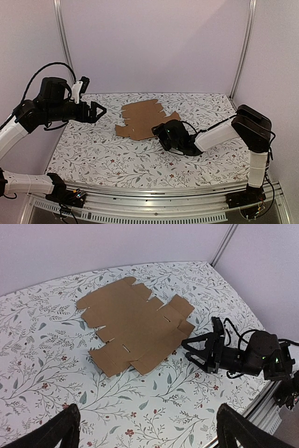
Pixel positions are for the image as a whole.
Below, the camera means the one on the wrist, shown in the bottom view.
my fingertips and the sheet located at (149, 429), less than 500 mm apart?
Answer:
yes
